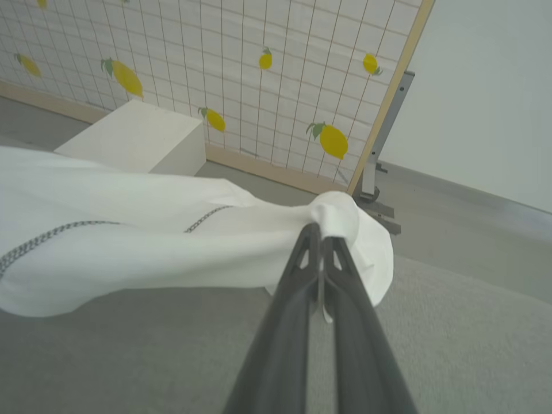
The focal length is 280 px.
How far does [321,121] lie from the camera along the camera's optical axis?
72.2cm

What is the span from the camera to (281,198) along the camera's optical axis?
85.9cm

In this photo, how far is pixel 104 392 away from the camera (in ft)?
0.663

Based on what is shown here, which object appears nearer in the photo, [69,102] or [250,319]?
[250,319]

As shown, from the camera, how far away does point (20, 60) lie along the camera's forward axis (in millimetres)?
898

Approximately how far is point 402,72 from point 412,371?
1.903ft

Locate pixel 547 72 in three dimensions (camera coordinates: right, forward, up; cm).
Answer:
(64.9, 58.7, 32.4)

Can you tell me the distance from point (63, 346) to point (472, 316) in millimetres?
368

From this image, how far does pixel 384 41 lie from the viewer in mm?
558

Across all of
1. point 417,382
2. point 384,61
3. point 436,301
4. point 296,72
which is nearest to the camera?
point 417,382

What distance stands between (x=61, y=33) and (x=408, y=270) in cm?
100.8

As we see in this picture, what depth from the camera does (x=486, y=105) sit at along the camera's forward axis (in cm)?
69.8

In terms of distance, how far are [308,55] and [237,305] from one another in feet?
1.882

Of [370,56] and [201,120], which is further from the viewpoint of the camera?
[201,120]

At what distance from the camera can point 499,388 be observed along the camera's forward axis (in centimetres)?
22.9

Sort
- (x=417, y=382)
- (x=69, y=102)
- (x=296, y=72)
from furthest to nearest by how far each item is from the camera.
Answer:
1. (x=69, y=102)
2. (x=296, y=72)
3. (x=417, y=382)

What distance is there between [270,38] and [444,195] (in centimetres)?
79.1

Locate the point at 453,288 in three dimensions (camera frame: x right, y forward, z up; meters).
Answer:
(0.205, 0.306, -0.095)

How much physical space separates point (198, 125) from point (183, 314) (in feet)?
2.216

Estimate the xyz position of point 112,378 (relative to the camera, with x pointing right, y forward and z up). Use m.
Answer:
(-0.114, 0.209, -0.120)

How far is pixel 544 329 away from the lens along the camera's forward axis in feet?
0.921

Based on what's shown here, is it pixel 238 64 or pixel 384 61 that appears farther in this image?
pixel 238 64

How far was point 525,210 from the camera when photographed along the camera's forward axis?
37.82 inches
